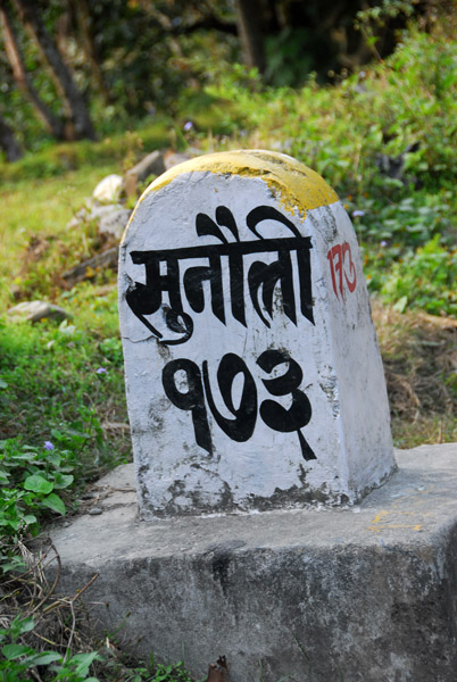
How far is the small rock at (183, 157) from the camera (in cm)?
704.7
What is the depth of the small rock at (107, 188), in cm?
694.9
